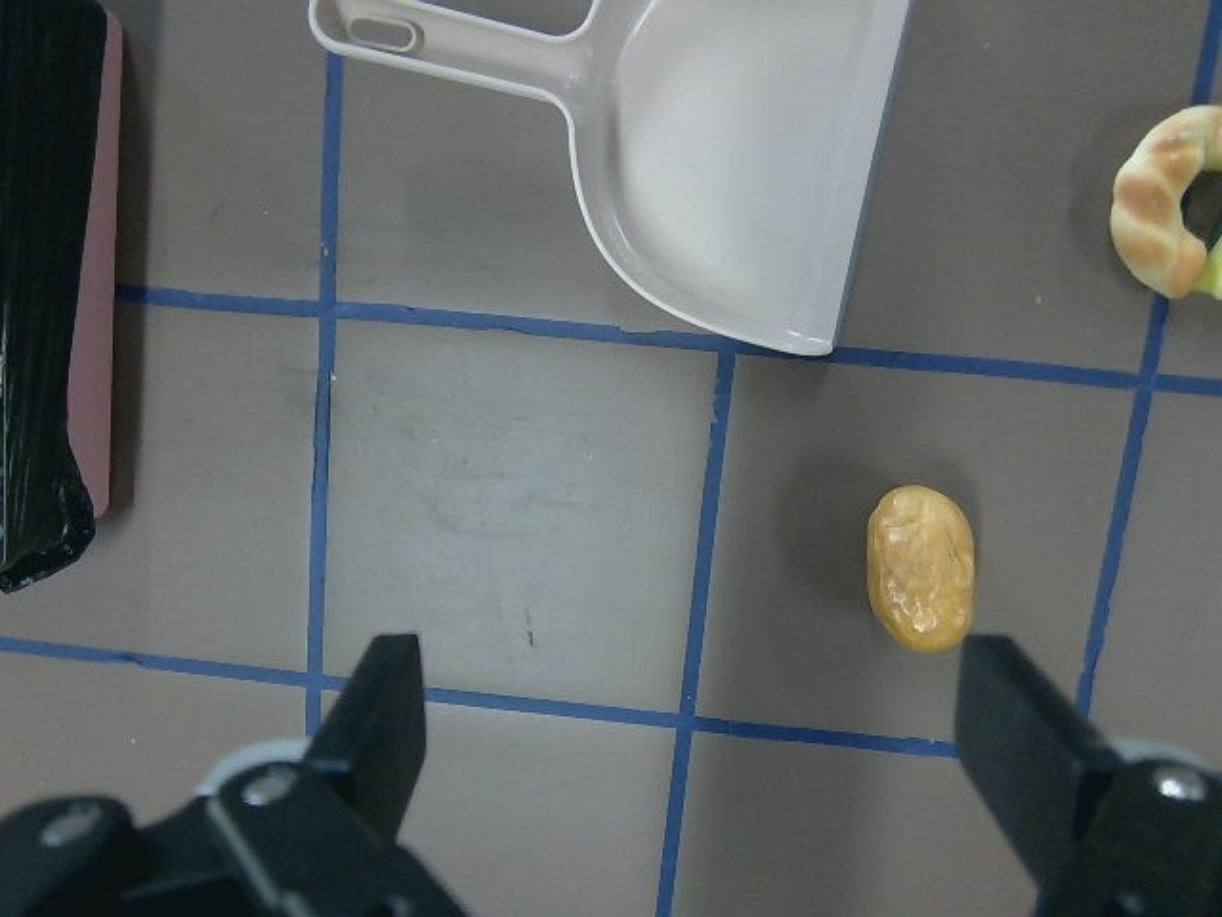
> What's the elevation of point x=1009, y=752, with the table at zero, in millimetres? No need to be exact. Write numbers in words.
four hundred millimetres
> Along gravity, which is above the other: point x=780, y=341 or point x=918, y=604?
point x=918, y=604
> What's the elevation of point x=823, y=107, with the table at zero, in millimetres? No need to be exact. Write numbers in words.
twenty-one millimetres
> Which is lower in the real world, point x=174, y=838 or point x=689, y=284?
point x=689, y=284
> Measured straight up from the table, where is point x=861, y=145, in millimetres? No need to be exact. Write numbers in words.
nineteen millimetres
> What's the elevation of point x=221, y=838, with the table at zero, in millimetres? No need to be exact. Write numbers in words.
four hundred thirty-three millimetres
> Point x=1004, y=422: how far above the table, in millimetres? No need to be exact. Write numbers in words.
zero millimetres
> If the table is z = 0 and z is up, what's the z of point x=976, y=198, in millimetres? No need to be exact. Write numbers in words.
zero millimetres
